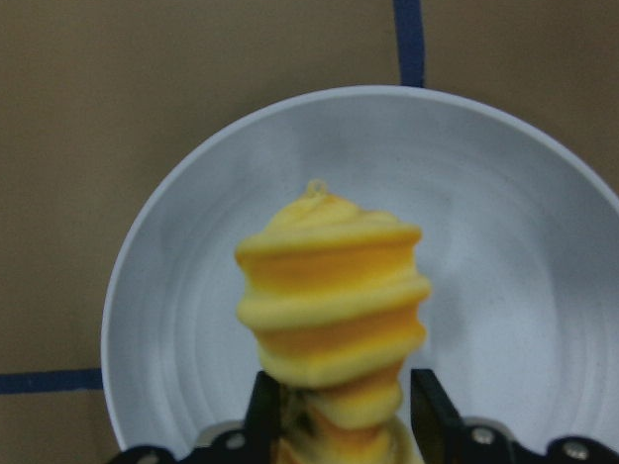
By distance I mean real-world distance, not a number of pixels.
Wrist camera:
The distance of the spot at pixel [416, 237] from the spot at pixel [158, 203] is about 92 mm.
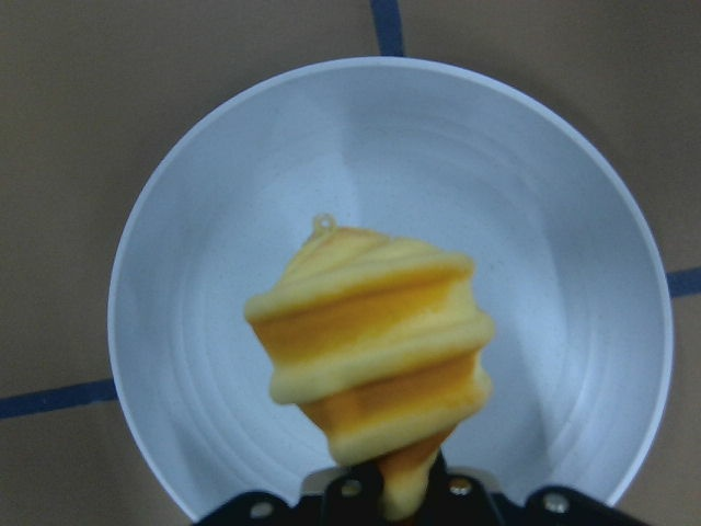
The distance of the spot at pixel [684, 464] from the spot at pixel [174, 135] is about 243 mm.
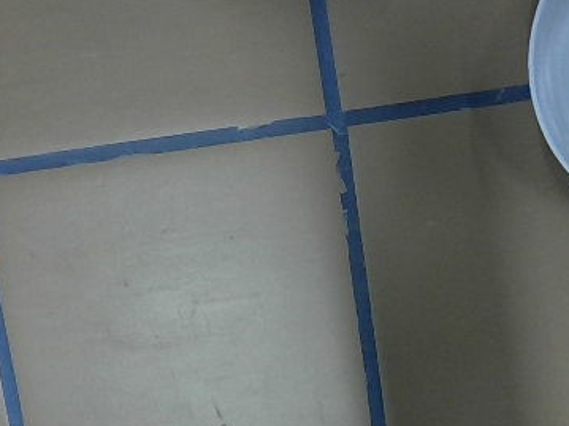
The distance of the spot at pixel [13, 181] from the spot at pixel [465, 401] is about 328 mm.
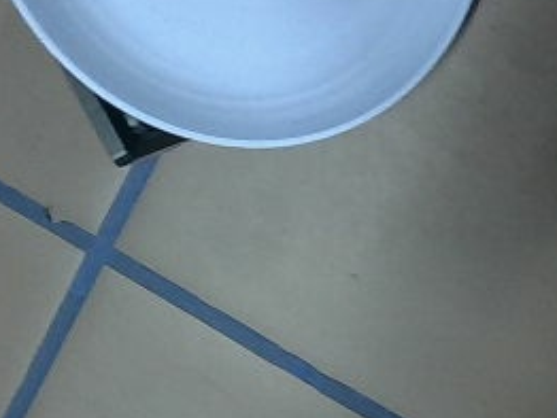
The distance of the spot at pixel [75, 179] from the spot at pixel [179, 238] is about 57 mm.
